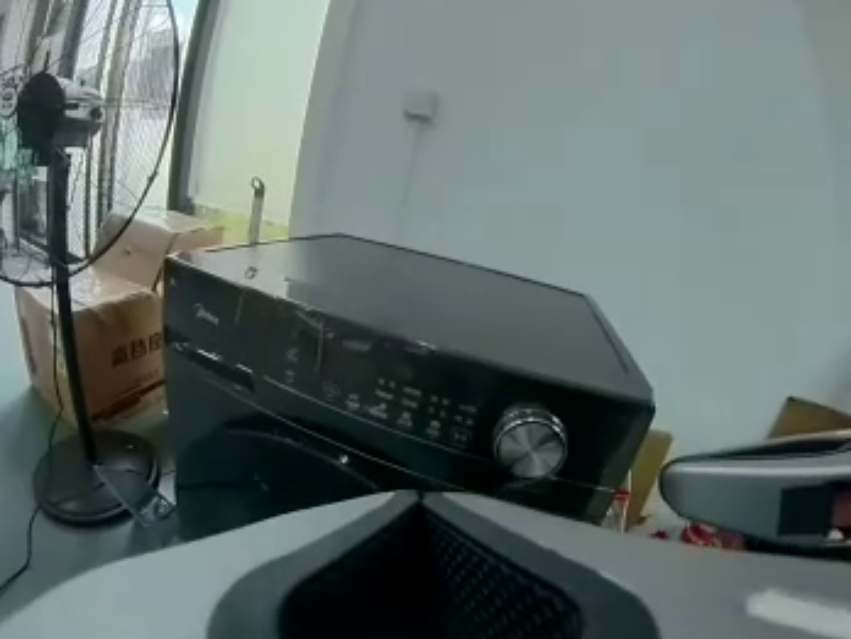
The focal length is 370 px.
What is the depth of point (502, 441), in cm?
31.2
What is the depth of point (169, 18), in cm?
154.1
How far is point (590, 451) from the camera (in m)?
0.309
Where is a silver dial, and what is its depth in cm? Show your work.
Pixel: (529, 439)
Edge pixels: (492, 441), (566, 441)
Size in pixels = 566 - 492 = 74 px
Physical size ≈ 6.5 cm
Distance from the camera = focal length · physical size / size in pixels = 370 · 6.5 / 74 = 32.5 cm
